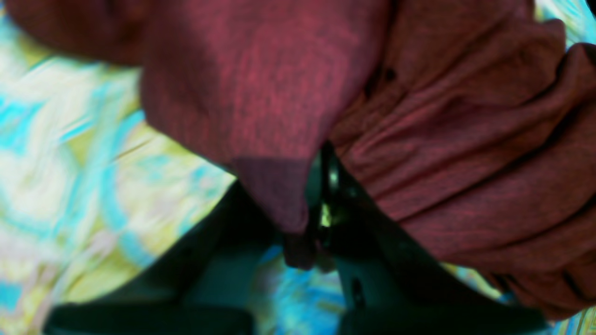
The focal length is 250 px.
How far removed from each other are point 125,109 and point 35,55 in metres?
0.039

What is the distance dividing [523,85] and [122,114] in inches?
7.04

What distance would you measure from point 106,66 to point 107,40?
1.0 centimetres

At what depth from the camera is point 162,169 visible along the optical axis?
0.323 feet

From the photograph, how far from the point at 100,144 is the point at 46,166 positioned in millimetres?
21

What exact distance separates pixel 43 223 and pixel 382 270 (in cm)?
12.0

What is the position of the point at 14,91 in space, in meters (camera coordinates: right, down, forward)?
(-0.109, -0.030, 0.093)

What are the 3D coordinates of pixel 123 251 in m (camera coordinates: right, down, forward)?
(-0.068, 0.031, 0.095)

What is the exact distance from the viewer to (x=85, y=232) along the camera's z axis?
0.309 ft

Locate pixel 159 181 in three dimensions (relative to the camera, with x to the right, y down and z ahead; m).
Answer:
(-0.056, 0.004, 0.098)

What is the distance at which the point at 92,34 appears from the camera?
98mm

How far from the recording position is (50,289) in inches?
3.62

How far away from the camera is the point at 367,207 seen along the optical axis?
0.078 meters

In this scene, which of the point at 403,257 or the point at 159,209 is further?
the point at 159,209

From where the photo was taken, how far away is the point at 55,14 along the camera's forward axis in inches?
3.77

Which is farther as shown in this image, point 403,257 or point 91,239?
point 91,239

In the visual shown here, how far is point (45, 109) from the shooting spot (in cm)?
9.5

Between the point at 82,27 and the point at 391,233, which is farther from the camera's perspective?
the point at 82,27

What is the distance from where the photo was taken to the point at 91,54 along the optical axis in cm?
9.8

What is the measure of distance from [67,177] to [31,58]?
0.158 ft

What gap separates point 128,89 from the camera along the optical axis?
3.91 inches
